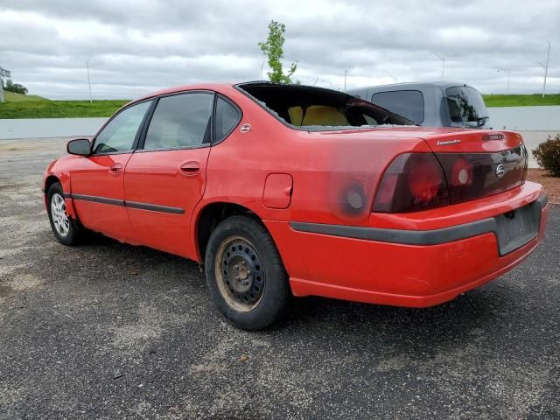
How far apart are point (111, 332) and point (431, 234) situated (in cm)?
203

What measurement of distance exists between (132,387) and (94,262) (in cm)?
232

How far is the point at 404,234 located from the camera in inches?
83.9

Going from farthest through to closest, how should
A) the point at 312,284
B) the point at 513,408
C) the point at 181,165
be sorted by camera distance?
the point at 181,165 → the point at 312,284 → the point at 513,408

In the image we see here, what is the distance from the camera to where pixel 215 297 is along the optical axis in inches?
120

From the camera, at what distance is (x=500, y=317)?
3.03m

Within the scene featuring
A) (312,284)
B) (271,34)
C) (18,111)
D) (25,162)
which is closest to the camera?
(312,284)

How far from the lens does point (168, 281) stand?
12.6 ft

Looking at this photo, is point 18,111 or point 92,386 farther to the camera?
point 18,111

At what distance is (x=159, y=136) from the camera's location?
355cm

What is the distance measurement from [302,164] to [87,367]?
1.58 meters

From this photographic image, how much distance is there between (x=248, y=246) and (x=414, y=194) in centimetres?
109

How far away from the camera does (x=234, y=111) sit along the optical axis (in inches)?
118

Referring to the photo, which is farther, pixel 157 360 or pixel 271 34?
pixel 271 34

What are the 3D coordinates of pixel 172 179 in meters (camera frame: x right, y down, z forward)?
(-0.74, -0.21, 3.21)

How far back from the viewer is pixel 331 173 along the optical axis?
7.63ft

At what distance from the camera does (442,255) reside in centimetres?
213

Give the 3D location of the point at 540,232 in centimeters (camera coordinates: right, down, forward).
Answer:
(165, 14, 294)

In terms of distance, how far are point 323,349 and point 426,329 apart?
0.70 m

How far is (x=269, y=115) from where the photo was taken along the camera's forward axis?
110 inches

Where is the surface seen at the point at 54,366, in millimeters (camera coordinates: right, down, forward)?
(-1225, 849, 2523)

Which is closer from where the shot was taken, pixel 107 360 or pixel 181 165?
pixel 107 360

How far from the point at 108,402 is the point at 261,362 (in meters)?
0.78
